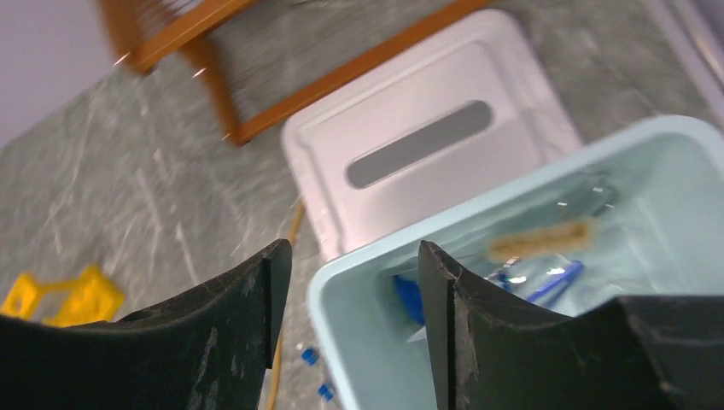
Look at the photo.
The teal tub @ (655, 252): still ahead of the fingertips after they advance 40 mm in the direction they face? Format: JSON

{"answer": true}

Does aligning the hand with the teal tub involve moving right? Format: JSON

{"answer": true}

